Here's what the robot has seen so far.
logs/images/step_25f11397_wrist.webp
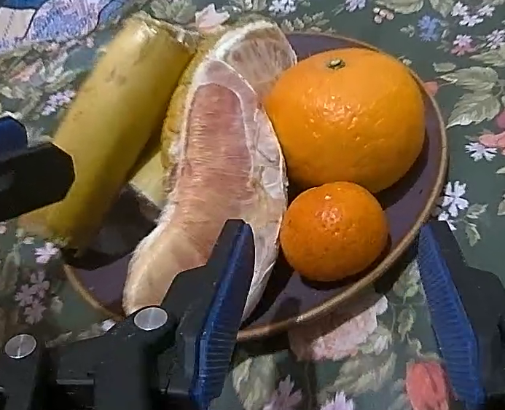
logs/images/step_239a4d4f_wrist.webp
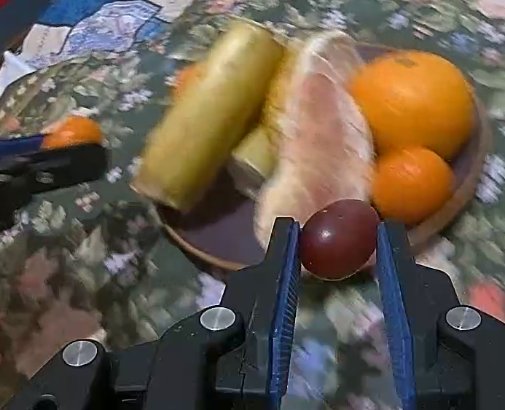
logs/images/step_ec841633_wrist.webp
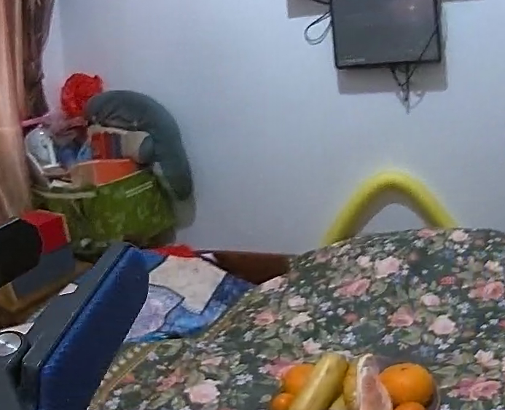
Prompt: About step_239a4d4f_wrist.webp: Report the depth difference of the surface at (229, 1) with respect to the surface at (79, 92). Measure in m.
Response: The surface at (229, 1) sits 0.151 m further back.

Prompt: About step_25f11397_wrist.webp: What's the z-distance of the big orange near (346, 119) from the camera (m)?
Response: That's 0.156 m.

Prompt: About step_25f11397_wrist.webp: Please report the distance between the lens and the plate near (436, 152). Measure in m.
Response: Depth: 0.175 m.

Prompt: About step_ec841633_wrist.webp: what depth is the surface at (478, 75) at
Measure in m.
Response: It's roughly 1.418 m from the lens.

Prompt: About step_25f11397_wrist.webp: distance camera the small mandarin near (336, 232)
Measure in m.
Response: Around 0.145 m.

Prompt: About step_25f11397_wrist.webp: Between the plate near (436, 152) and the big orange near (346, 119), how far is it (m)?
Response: Roughly 0.047 m.

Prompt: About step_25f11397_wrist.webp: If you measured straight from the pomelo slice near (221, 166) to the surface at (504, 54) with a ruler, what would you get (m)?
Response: Roughly 0.178 m in a straight line.

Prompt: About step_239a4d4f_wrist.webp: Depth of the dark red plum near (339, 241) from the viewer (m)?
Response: Roughly 0.117 m.

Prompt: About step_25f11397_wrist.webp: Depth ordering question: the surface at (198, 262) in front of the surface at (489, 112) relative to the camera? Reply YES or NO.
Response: YES.

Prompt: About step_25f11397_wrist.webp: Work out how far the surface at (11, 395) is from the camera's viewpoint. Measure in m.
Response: I'd estimate 0.065 m.

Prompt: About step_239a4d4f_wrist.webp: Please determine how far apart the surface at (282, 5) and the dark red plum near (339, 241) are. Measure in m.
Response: About 0.341 m.

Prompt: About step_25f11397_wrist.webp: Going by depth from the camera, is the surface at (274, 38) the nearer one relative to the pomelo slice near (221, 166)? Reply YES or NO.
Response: NO.

